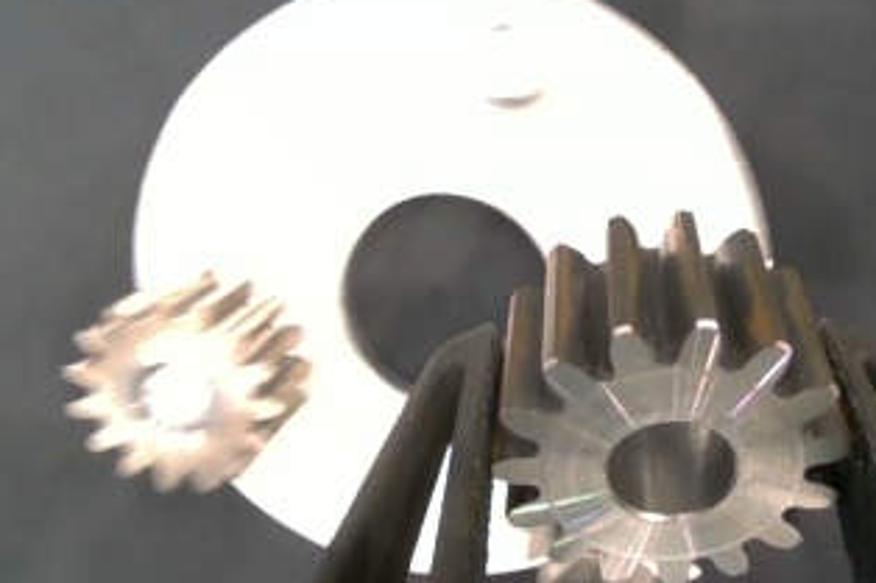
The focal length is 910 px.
Would it be a mistake to describe the white disc as being to the left of the gear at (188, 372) in this photo? -> Yes
If this photo were flipped upside down, would the white disc appear below the gear? -> Yes
If every pixel's x is replaced by the image width minus x, which side of the white disc does the gear land on, right or left? -> Right
